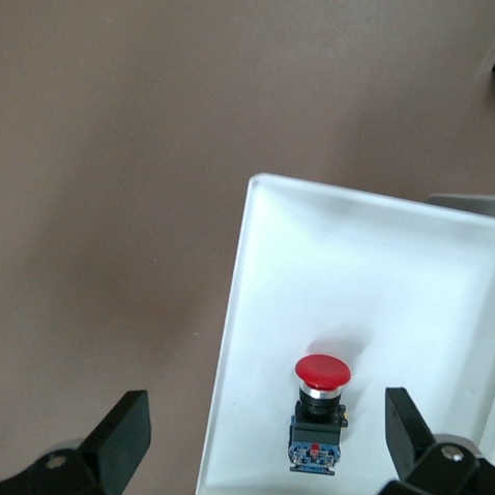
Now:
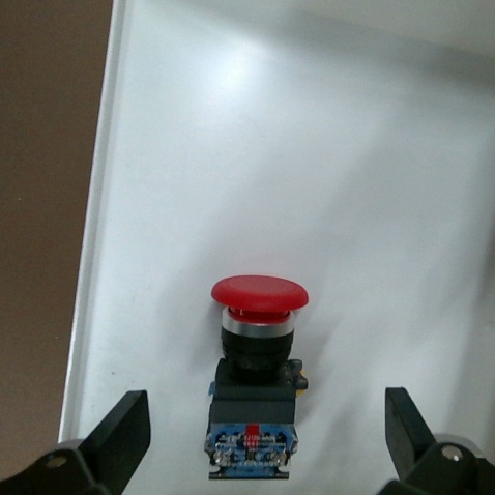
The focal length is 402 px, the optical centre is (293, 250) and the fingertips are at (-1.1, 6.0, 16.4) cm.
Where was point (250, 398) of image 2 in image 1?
[314, 430]
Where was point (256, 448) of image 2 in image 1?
[316, 457]
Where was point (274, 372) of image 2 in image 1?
[329, 416]
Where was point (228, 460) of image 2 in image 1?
[300, 461]
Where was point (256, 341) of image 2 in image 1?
[319, 400]
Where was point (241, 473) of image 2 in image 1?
[308, 469]
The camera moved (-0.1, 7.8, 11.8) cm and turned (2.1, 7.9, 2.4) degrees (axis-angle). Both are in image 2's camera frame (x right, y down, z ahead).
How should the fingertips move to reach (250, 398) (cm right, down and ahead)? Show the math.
Same point in image 1: (314, 430)
Lens distortion: small
Corrected for the turn = (314, 430) rotated by (-2.1, -7.9, -2.4) degrees = (266, 448)
Disparity in y = 448 − 398 = 50 px
Pixels from centre = 448 − 250 = 198 px
Depth = (focal length × move down − pixels from centre × move ahead) ÷ disparity = (402 × 7.8 − 198 × 11.8) ÷ 50 = (3135.6 − 2336.4) ÷ 50 = 799.2 ÷ 50 = 16.0 cm
Right of the camera = (x − centre x) × depth ÷ focal length = (250 − 293) × 16.0 ÷ 402 = -1.7 cm
Down from the camera = (y − centre y) × depth ÷ focal length = (398 − 250) × 16.0 ÷ 402 = 5.9 cm
Offset = (right, down, depth) − fingertips = (-1.7, 5.9, 16.0) − (-1.1, 6.0, 16.4) = (-0.6, -0.1, -0.4) cm
Would the fingertips close on that exact spot? yes
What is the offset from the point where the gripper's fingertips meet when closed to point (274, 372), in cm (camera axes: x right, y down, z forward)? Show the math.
Same point in image 1: (329, 416)
Lens distortion: small
Corrected for the turn = (329, 416) rotated by (-2.1, -7.9, -2.4) degrees = (281, 432)
Disparity in y = 432 − 372 = 60 px
Pixels from centre = 432 − 250 = 182 px
Depth = (focal length × move down − pixels from centre × move ahead) ÷ disparity = (402 × 7.8 − 182 × 11.8) ÷ 60 = (3135.6 − 2147.6) ÷ 60 = 988 ÷ 60 = 16.5 cm
Right of the camera = (x − centre x) × depth ÷ focal length = (274 − 293) × 16.5 ÷ 402 = -0.8 cm
Down from the camera = (y − centre y) × depth ÷ focal length = (372 − 250) × 16.5 ÷ 402 = 5.0 cm
Offset = (right, down, depth) − fingertips = (-0.8, 5.0, 16.5) − (-1.1, 6.0, 16.4) = (0.3, -1.0, 0.1) cm
Would the fingertips close on that exact spot? yes
